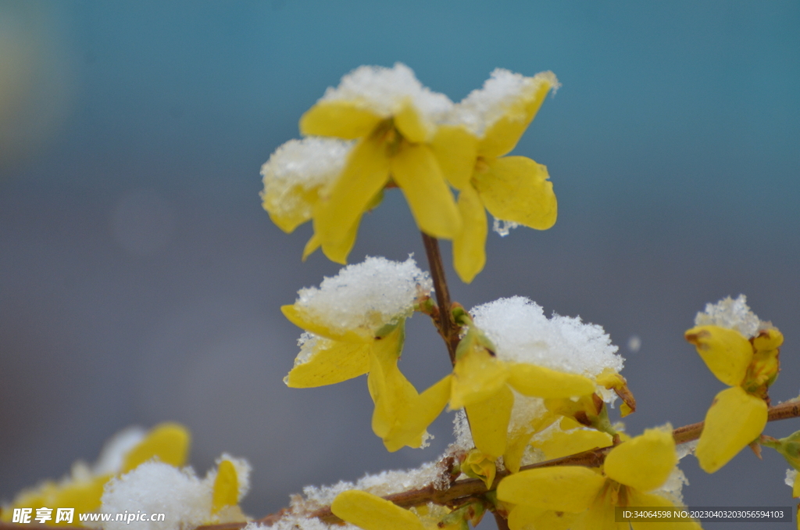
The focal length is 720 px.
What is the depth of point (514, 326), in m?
0.108
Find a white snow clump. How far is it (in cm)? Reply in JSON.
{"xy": [544, 338], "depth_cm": 10.7}
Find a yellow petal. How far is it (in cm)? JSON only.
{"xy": [401, 396], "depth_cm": 11.1}
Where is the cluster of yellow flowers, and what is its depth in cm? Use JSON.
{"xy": [412, 162], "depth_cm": 9.4}
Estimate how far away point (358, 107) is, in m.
0.090
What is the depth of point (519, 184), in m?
0.111
